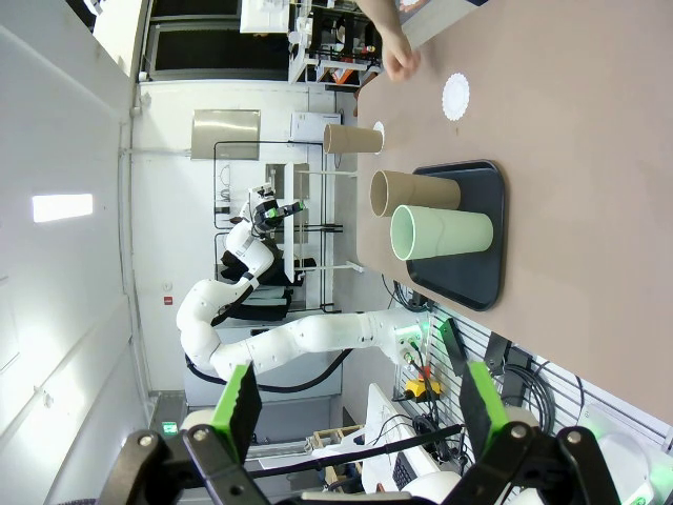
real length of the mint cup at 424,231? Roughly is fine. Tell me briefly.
Best guess, 175 mm.
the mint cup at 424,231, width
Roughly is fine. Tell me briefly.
72 mm or so.
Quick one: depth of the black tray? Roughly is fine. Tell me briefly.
Close to 679 mm.
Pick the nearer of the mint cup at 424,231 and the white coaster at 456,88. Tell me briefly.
The mint cup, it seems.
